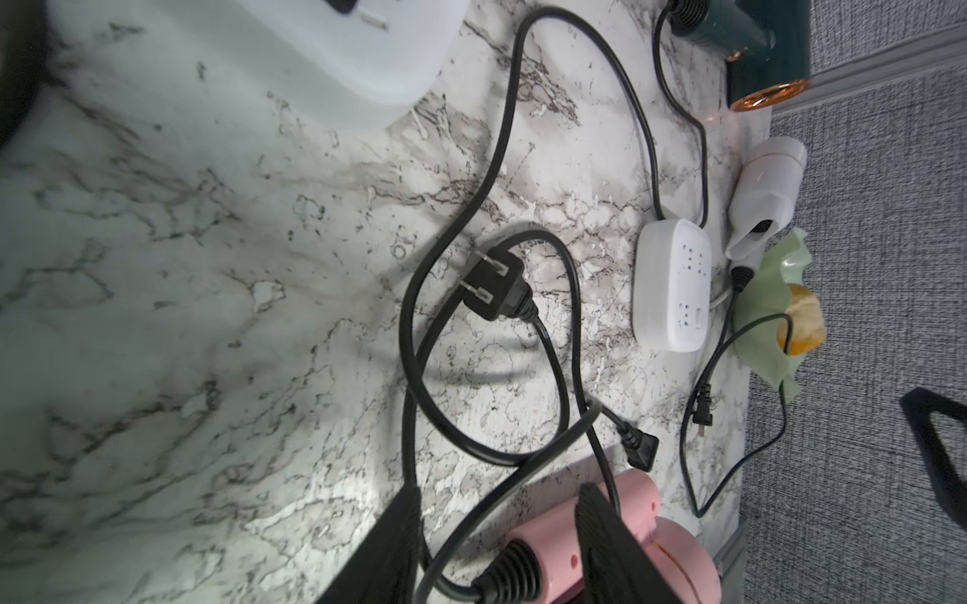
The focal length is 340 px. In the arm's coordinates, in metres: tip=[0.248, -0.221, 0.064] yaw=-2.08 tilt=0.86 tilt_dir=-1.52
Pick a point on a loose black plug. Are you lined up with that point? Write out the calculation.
Loose black plug: pixel (494, 290)
Where the gripper would land if lowered vertically: (494, 498)
Error right in the picture ~ 0.032 m
Error up in the picture ~ 0.055 m
Picture right, in the arm's axes = (cos(yaw), sin(yaw)) = (cos(-2.08), sin(-2.08)) = (-0.487, -0.873)
Picture up, in the arm's axes = (-sin(yaw), cos(yaw)) = (0.873, -0.487)
Move = error right * picture right + error up * picture up = 0.032 * (-0.487, -0.873) + 0.055 * (0.873, -0.487) = (0.032, -0.055) m
New position = tip + move = (0.248, -0.221) + (0.032, -0.055) = (0.280, -0.276) m
Length of the move = sqrt(0.032**2 + (-0.055)**2) = 0.064 m
Lined up (within 0.02 m)? 0.064 >= 0.02, so no
